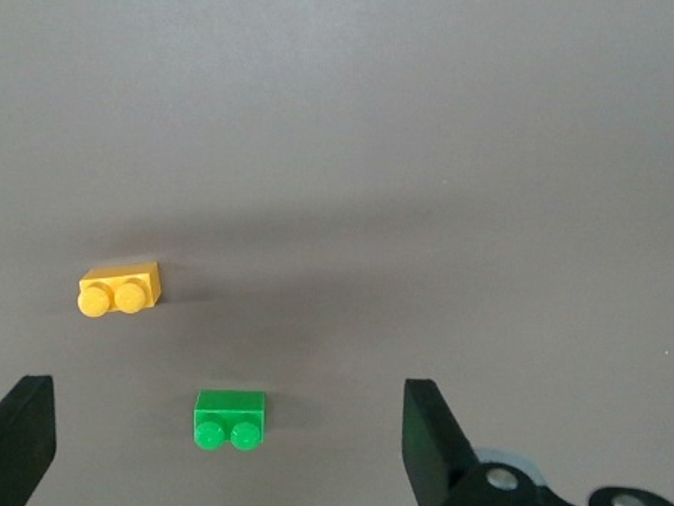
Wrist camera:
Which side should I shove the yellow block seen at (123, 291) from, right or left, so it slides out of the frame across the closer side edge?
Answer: Right
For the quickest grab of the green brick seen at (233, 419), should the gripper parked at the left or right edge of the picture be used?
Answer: Left
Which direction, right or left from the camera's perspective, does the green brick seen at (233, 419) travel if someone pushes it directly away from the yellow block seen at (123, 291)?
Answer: Right
